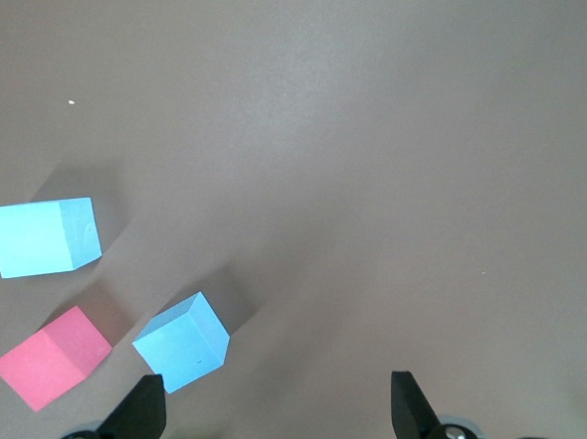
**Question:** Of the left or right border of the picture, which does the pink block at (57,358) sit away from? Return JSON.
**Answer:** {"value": "right"}

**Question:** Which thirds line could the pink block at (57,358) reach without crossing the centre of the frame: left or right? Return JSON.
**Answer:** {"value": "left"}

